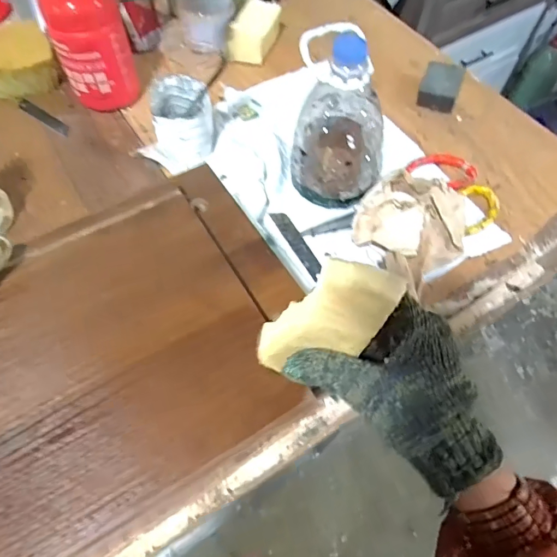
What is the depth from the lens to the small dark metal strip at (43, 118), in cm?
54.7
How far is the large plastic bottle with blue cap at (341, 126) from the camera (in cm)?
44.7
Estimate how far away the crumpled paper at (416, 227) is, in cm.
45.4
